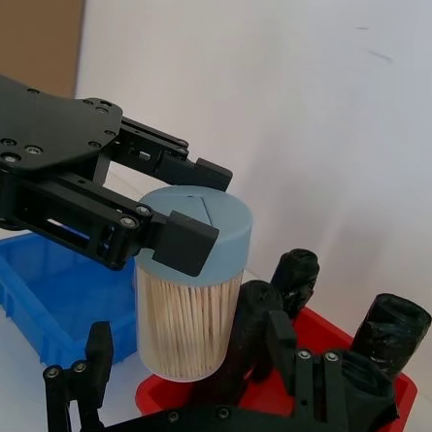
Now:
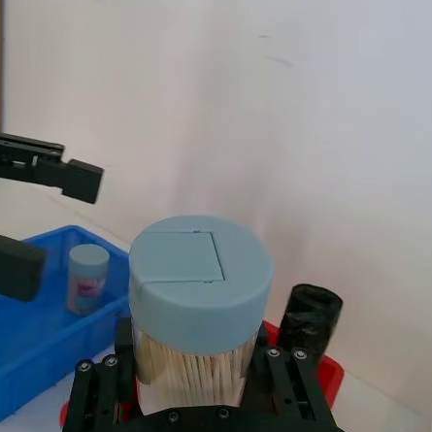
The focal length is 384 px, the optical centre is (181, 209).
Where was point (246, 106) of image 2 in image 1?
[333, 102]
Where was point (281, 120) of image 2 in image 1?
[370, 120]
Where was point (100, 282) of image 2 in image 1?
hidden
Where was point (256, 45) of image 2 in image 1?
[353, 38]
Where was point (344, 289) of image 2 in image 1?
[419, 303]
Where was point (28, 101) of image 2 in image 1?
[103, 81]
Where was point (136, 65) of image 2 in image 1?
[218, 52]
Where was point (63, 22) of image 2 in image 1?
[147, 4]
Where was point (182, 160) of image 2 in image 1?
[256, 152]
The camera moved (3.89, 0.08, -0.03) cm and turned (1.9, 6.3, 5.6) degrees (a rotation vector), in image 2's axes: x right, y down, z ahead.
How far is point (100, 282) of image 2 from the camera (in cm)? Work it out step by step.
Match in image 1: hidden, so can't triangulate
Depth by eye ≈ 47.6 cm
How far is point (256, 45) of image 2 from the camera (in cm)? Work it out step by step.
Match in image 1: (353, 38)
Lens distortion: small
Without the rotation = (353, 38) rotated by (-1.9, -6.3, -5.6) degrees = (287, 46)
Shift in x = 287 - 256 = 31 px
Pixels from centre = 287 - 181 = 106 px
Depth = (focal length · move right - pixels from centre · move ahead) / shift = (384 · 3.89 - 106 · (-0.03)) / 31 = (1493.76 - (-3.18)) / 31 = 1496.94 / 31 = 48.3 cm
